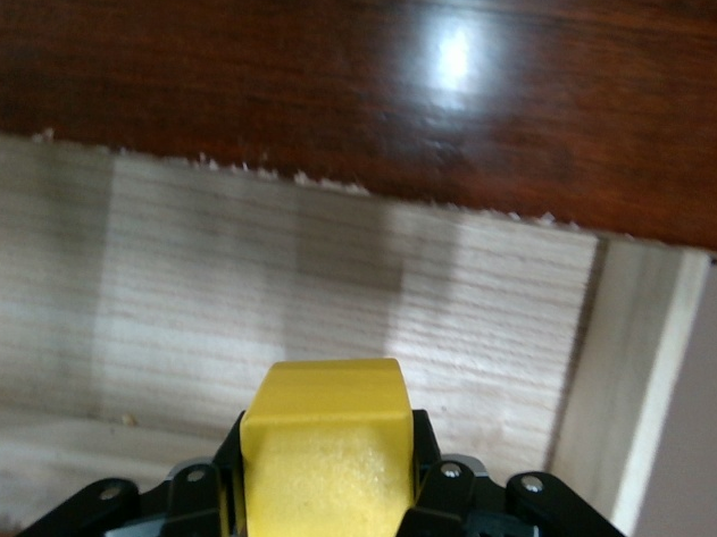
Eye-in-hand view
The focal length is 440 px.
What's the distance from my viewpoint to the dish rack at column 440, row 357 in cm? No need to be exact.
I can't find the dish rack in this picture.
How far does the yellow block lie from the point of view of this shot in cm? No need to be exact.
about 12 centimetres
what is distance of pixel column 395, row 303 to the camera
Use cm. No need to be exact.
about 21 centimetres
